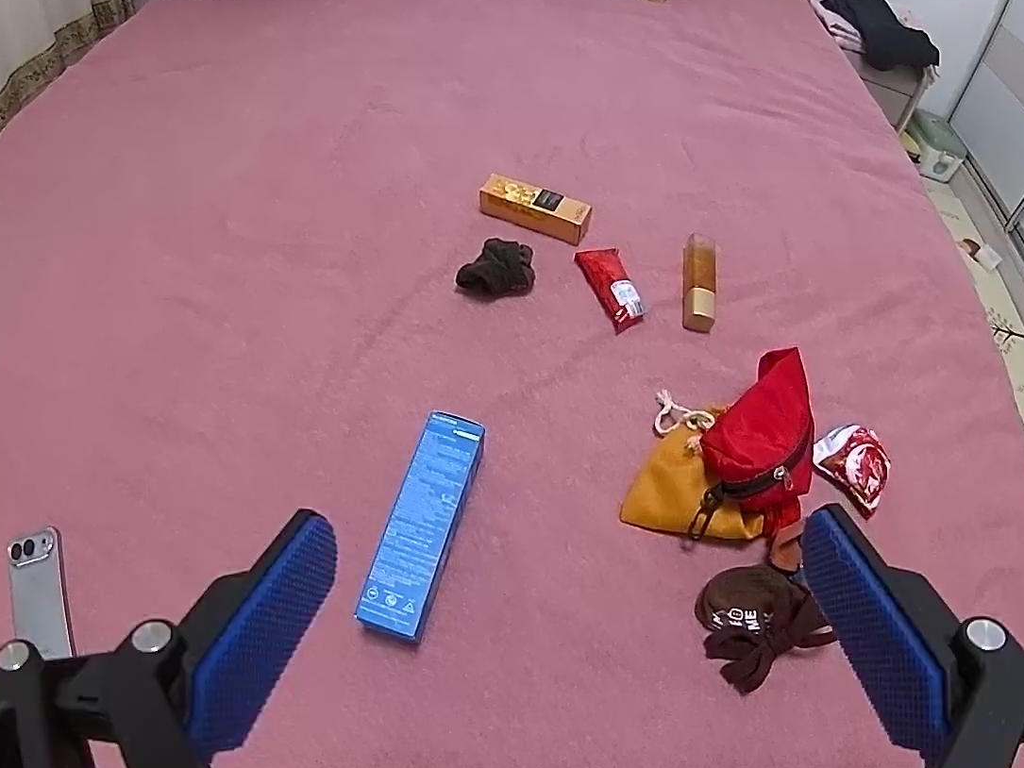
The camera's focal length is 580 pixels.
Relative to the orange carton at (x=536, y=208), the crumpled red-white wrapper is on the right in the image.
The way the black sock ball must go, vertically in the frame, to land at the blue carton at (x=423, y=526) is down.
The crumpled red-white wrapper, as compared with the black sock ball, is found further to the right in the image.
